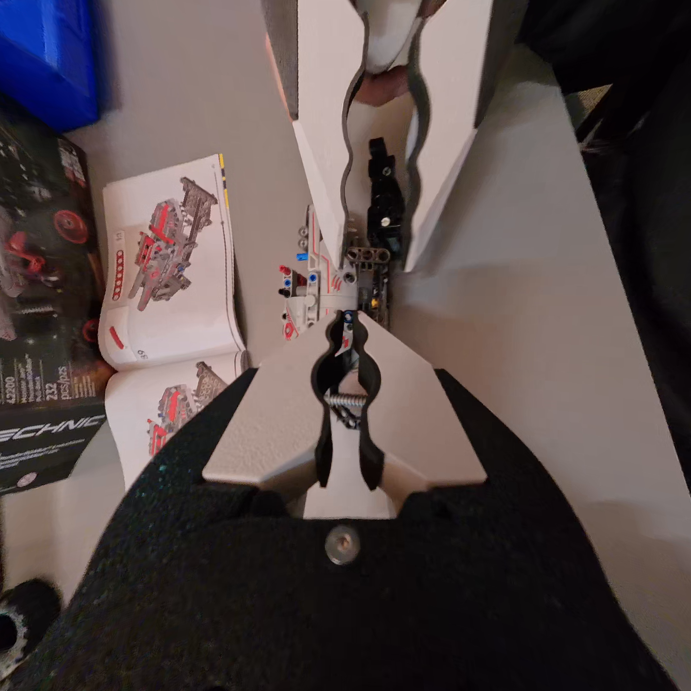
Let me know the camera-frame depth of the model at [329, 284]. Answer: ~189 mm
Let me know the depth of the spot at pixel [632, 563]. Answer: ~203 mm
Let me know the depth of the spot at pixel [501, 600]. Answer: ~44 mm
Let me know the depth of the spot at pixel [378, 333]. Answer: ~115 mm
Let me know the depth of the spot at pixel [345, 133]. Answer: ~121 mm
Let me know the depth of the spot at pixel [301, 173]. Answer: ~266 mm
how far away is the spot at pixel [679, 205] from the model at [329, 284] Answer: ~266 mm
